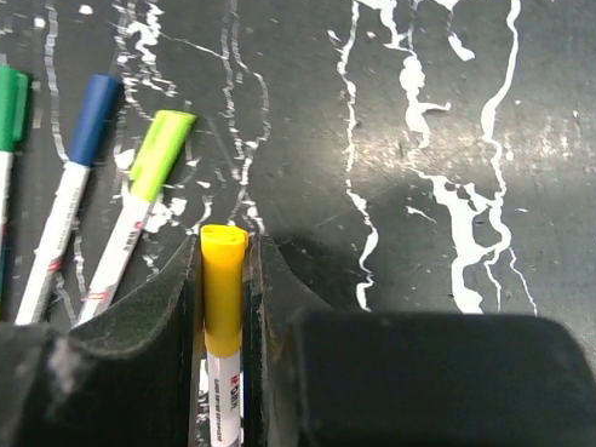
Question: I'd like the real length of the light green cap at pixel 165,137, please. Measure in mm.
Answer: 40 millimetres

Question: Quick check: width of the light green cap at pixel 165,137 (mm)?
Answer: 15 millimetres

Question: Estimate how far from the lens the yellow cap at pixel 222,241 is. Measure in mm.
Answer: 123 millimetres

